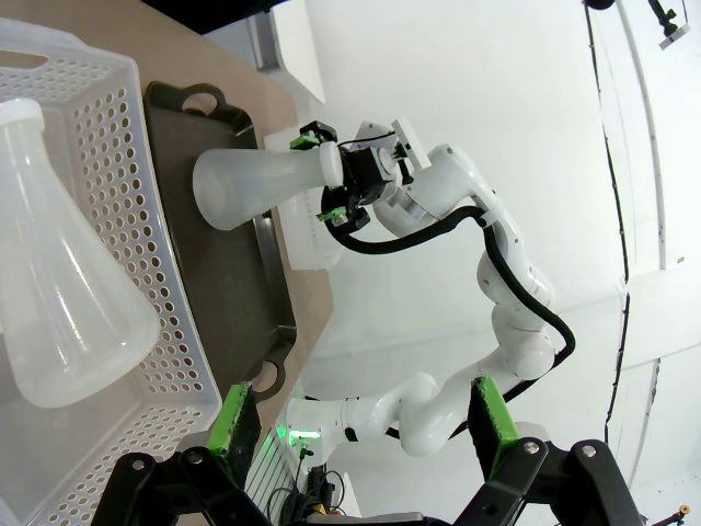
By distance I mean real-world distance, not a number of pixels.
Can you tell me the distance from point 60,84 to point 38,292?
0.516ft

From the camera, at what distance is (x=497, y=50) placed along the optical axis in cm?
140.2

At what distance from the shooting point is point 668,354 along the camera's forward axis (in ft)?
5.415

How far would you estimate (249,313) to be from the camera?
0.543 meters

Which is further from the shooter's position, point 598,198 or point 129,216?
point 598,198

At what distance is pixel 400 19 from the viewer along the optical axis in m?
1.402

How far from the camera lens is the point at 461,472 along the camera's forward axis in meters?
1.907

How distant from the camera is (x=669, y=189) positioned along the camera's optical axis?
1.440 metres

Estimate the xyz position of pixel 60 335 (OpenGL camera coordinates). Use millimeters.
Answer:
(-147, -34, -162)

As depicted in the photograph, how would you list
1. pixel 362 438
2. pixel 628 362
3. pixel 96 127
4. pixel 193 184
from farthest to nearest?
pixel 628 362, pixel 362 438, pixel 193 184, pixel 96 127

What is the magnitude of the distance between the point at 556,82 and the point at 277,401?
5.380 feet

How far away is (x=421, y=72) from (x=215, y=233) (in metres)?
1.319

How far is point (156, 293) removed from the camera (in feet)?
0.914

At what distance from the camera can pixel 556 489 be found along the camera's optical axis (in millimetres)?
87

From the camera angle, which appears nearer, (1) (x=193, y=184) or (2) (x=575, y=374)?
(1) (x=193, y=184)

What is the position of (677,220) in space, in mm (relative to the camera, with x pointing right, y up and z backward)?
(1615, 237, -1474)

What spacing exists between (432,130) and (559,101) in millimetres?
590

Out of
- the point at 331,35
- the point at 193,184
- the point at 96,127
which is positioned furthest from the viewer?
the point at 331,35

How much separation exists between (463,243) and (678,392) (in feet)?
5.599

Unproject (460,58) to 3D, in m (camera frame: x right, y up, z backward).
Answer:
(0.452, 0.859, -1.428)

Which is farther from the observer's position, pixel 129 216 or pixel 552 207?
pixel 552 207

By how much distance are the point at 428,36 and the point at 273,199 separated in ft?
4.439

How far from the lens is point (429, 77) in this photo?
1466 mm
